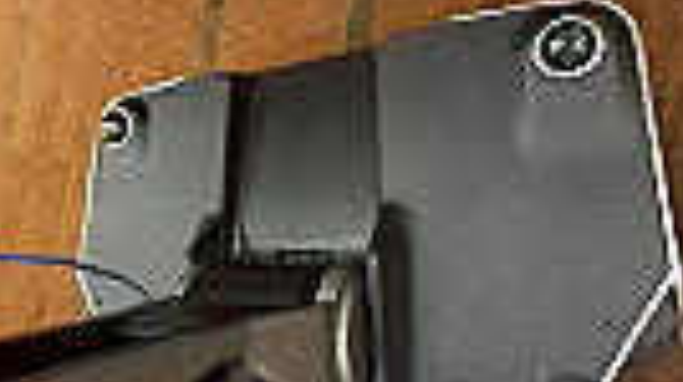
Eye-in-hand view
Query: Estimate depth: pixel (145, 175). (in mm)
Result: Pixel (145, 175) is at a depth of 568mm.
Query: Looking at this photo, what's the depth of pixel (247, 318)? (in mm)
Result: From the lens, pixel (247, 318) is about 291mm away.
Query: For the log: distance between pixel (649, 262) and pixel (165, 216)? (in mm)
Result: Measured in 3D, the distance from pixel (649, 262) to pixel (165, 216) is 479mm.
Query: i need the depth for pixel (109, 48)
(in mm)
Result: The distance between the lens and pixel (109, 48) is 1003mm.
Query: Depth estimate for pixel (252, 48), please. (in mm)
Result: Pixel (252, 48) has a depth from the camera of 848mm.
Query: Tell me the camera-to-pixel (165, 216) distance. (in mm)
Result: The estimated depth of pixel (165, 216) from the camera is 542mm.
